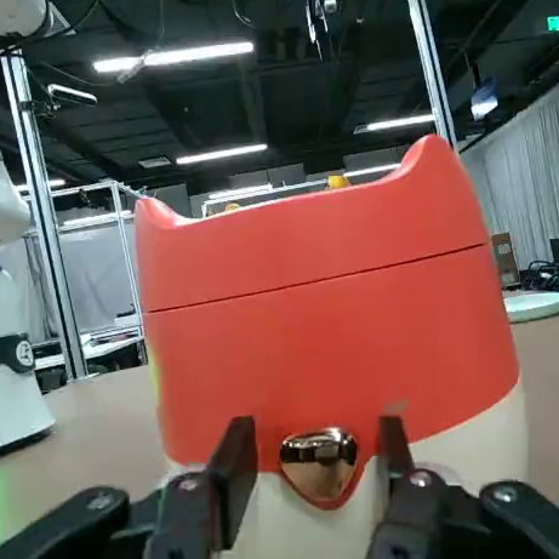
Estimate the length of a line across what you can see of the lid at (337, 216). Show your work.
Real size ≈ 14.1 cm
Opposite edges: (138, 261), (472, 187)
Size in pixels = √((472 − 138)² + (261 − 187)²) = 342 px
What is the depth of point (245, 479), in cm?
13.5
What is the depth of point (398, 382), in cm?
16.2
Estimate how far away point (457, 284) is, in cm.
17.5
